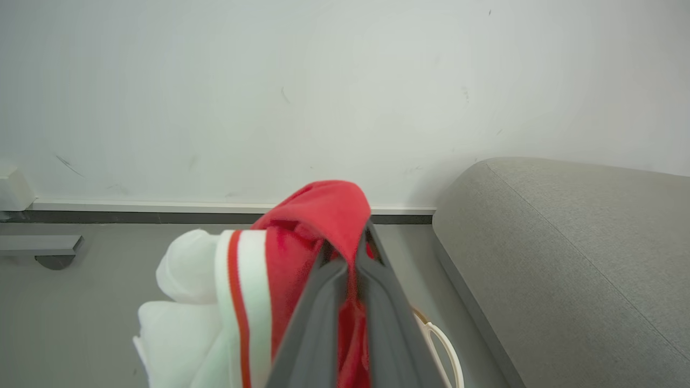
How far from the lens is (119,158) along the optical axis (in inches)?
21.75

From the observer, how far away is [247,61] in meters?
0.49

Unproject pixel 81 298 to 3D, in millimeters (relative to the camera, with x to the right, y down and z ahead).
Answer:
(-509, 218, 493)

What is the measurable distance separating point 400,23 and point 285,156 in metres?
0.37

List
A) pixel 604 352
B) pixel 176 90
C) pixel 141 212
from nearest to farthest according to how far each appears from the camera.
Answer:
1. pixel 604 352
2. pixel 176 90
3. pixel 141 212

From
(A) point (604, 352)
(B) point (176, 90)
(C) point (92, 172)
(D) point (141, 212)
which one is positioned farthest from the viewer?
(D) point (141, 212)

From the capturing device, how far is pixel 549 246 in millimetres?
412

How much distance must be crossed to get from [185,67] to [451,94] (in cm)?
55.6

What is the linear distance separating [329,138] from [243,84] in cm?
21.3

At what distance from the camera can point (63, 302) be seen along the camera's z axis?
0.48 metres

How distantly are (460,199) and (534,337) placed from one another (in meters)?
0.28

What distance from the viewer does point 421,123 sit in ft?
2.10

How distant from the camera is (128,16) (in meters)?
0.41

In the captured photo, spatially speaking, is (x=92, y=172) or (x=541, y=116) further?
(x=541, y=116)

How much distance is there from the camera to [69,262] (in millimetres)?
530

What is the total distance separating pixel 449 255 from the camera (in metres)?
0.61

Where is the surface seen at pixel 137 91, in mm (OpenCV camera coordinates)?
(-383, -179, 482)

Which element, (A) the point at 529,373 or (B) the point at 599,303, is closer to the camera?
(B) the point at 599,303

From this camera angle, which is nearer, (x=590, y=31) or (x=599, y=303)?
(x=599, y=303)

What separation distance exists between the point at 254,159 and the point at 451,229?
1.604 ft

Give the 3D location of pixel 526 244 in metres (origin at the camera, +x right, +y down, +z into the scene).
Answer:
(0.311, 0.096, 0.438)

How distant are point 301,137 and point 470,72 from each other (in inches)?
16.05

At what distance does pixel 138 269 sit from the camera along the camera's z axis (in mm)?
563
